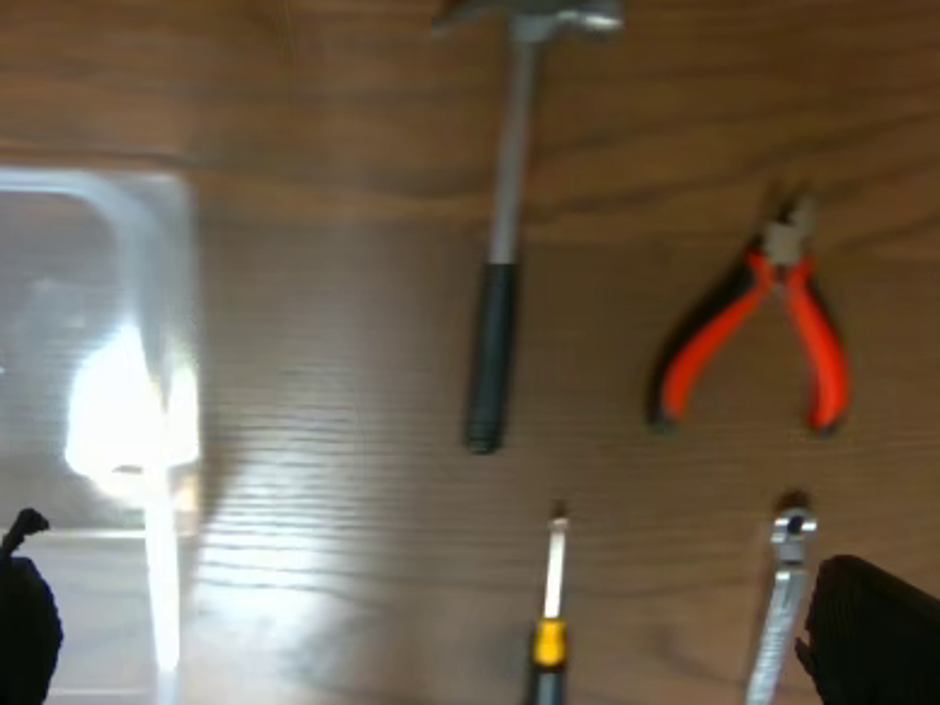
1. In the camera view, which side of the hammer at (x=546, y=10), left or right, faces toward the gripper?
left
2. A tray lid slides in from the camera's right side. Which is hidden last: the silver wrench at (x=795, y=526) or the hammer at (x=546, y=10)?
the hammer
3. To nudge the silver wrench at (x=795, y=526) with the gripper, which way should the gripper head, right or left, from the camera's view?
right
